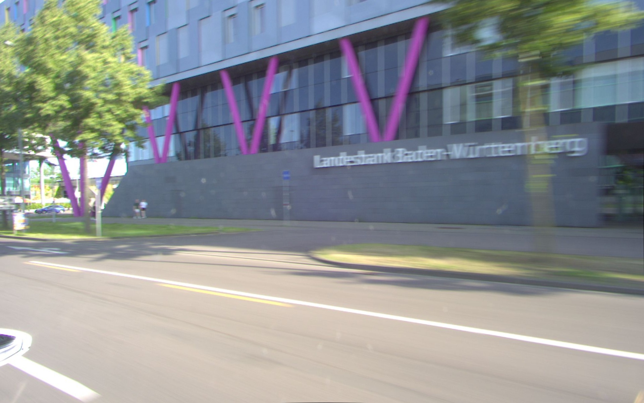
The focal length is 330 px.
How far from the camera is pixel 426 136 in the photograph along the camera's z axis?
20.5 m

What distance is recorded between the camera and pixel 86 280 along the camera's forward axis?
6931 millimetres

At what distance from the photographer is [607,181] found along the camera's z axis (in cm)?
1831

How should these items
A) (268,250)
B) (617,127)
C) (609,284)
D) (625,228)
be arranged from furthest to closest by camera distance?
1. (617,127)
2. (625,228)
3. (268,250)
4. (609,284)

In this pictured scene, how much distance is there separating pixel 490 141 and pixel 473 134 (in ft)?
3.14

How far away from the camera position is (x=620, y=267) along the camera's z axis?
7369 millimetres

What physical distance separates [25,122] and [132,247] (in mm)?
9589

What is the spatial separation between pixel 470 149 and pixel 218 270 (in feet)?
50.8

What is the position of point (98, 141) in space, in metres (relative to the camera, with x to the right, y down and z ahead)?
(-10.85, -3.08, 15.95)

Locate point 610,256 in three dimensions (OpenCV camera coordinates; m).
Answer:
(8.20, 1.32, 9.38)

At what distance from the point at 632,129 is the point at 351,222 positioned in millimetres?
14984

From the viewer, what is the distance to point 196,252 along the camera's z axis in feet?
35.8

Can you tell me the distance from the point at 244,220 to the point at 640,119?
23929 millimetres

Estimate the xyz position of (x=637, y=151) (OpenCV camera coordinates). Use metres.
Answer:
(16.91, -2.89, 17.70)

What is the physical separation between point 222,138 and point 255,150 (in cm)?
541

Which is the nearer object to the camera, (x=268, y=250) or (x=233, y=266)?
(x=233, y=266)

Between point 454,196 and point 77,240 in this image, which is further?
point 454,196

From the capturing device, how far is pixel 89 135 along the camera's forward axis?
51.5ft

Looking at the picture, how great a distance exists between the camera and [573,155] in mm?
15943

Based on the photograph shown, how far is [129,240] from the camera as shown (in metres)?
15.1

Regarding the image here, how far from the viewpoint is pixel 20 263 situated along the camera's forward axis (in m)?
9.22

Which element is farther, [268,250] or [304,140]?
[304,140]

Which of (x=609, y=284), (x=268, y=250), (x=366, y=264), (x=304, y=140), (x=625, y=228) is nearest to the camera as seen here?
(x=609, y=284)
